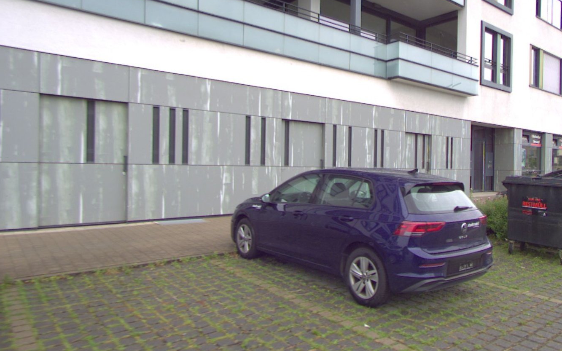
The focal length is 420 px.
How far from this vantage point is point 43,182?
8503 mm

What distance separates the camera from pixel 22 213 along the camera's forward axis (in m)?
8.18

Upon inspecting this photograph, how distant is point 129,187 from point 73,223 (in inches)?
48.0

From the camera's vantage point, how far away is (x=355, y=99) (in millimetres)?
12865

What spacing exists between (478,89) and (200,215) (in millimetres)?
12902

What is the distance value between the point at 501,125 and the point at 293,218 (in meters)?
17.8

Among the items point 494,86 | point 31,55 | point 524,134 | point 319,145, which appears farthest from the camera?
point 524,134

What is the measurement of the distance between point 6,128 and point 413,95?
1171 cm

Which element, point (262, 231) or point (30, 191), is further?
point (30, 191)

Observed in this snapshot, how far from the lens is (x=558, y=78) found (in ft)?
71.4

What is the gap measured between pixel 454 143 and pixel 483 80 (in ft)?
10.9

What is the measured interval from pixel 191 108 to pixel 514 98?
15.7 meters

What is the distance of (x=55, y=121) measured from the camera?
28.0 ft

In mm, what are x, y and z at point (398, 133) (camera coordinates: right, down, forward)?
(4069, -1385, 14073)

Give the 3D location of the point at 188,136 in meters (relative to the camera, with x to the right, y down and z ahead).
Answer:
(-2.09, -0.87, 9.85)

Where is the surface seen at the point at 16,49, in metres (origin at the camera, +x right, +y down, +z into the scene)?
(-4.72, -2.18, 8.03)

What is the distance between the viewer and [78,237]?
764 cm

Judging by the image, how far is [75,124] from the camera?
344 inches

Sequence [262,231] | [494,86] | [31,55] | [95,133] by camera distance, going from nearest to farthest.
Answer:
1. [262,231]
2. [31,55]
3. [95,133]
4. [494,86]

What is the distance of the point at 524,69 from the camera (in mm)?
19185

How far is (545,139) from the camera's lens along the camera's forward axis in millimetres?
21117

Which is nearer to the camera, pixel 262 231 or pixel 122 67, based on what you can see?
pixel 262 231
